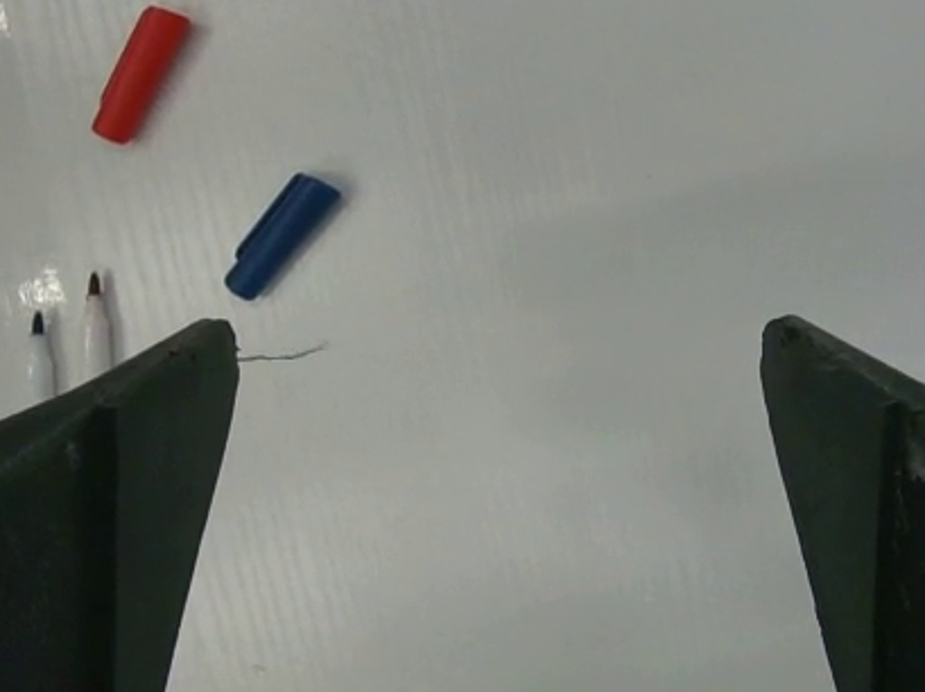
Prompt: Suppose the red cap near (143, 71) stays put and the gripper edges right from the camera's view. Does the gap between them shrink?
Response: No.

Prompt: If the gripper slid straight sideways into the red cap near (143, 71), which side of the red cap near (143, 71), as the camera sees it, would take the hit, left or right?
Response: Right.

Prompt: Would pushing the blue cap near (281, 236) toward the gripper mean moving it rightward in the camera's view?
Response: Yes.

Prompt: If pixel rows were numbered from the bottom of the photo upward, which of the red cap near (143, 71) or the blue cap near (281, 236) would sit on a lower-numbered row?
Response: The blue cap.

